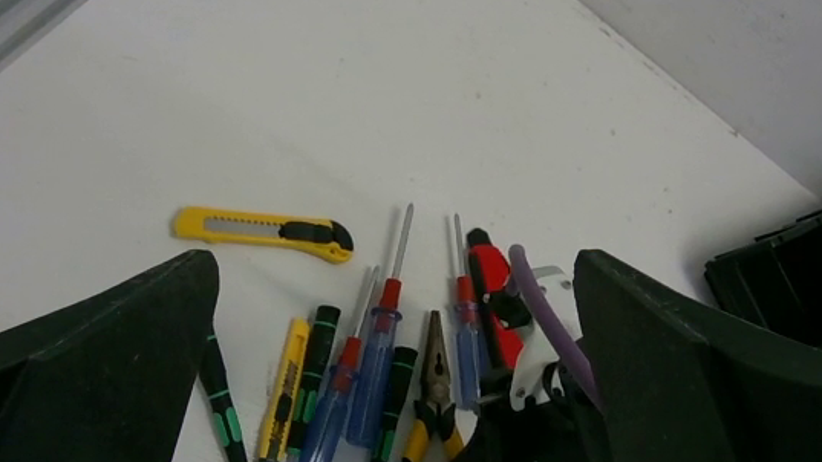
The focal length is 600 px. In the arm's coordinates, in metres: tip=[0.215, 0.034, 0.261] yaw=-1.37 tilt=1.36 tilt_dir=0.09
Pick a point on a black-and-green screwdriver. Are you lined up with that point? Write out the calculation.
Black-and-green screwdriver: at (215, 370)
Spot straight below the gripper: (214, 391)
Offset right in the image ≈ -0.001 m
Offset up in the image ≈ 0.011 m
Image right, in the arm's axes = (cos(yaw), sin(yaw)) = (cos(-1.37), sin(-1.37)) = (0.199, -0.980)
Image up, in the arm's axes = (-sin(yaw), cos(yaw)) = (0.980, 0.199)
Move = offset right × image right + offset up × image up = -0.001 × (0.199, -0.980) + 0.011 × (0.980, 0.199) = (0.011, 0.003) m
New position = tip + move = (0.215, 0.034) + (0.011, 0.003) = (0.226, 0.037) m
Length of the move = √(0.011² + 0.003²) = 0.011 m
Lined up (within 0.02 m)? 0.011 < 0.02, so yes
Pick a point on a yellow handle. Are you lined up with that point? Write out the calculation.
Yellow handle: at (276, 429)
Spot straight below the gripper: (214, 391)
Offset right in the image ≈ 0.042 m
Offset up in the image ≈ -0.020 m
Image right, in the arm's axes = (cos(yaw), sin(yaw)) = (cos(-1.37), sin(-1.37)) = (0.199, -0.980)
Image up, in the arm's axes = (-sin(yaw), cos(yaw)) = (0.980, 0.199)
Move = offset right × image right + offset up × image up = 0.042 × (0.199, -0.980) + (-0.020) × (0.980, 0.199) = (-0.011, -0.045) m
New position = tip + move = (0.215, 0.034) + (-0.011, -0.045) = (0.204, -0.011) m
Length of the move = √((-0.011)² + (-0.045)²) = 0.046 m
Lined up (within 0.02 m)? 0.046 ≥ 0.02, so no
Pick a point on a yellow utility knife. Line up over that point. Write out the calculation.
Yellow utility knife: at (323, 237)
Spot straight below the gripper: (214, 391)
Offset right in the image ≈ 0.062 m
Offset up in the image ≈ 0.111 m
Image right, in the arm's axes = (cos(yaw), sin(yaw)) = (cos(-1.37), sin(-1.37)) = (0.199, -0.980)
Image up, in the arm's axes = (-sin(yaw), cos(yaw)) = (0.980, 0.199)
Move = offset right × image right + offset up × image up = 0.062 × (0.199, -0.980) + 0.111 × (0.980, 0.199) = (0.121, -0.039) m
New position = tip + move = (0.215, 0.034) + (0.121, -0.039) = (0.336, -0.005) m
Length of the move = √(0.121² + (-0.039)²) = 0.127 m
Already lined up (within 0.02 m)? 0.127 ≥ 0.02, so no
